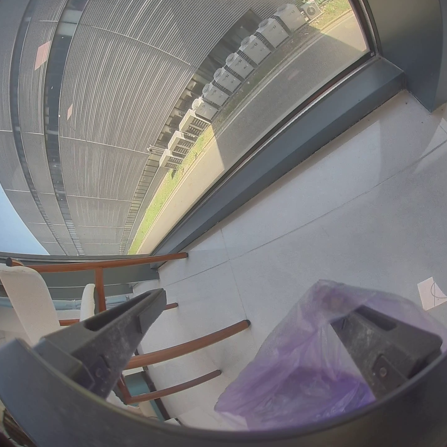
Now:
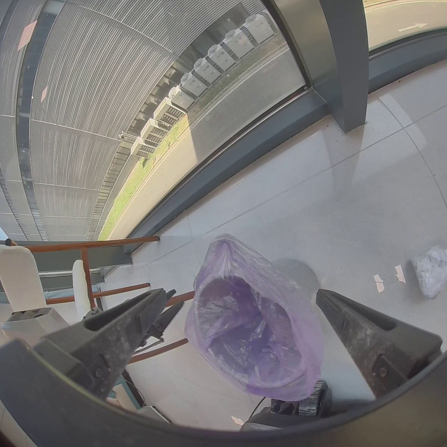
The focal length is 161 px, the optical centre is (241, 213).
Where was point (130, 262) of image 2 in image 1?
[157, 277]
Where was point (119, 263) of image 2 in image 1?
[144, 279]
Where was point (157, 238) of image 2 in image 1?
[185, 255]
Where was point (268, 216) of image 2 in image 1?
[341, 230]
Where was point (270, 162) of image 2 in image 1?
[336, 153]
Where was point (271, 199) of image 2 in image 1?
[343, 205]
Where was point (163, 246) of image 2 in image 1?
[192, 263]
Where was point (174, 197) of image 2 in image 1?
[204, 206]
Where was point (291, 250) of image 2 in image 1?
[374, 278]
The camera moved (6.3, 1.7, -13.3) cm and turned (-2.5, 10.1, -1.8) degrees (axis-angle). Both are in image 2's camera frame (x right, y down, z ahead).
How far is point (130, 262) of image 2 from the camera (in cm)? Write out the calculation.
Match in image 1: (157, 277)
Lens distortion: too large to triangulate
Estimated depth ~ 99.6 cm
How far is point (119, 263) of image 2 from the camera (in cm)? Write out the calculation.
Match in image 1: (144, 279)
Lens distortion: too large to triangulate
Estimated depth ~ 93.2 cm
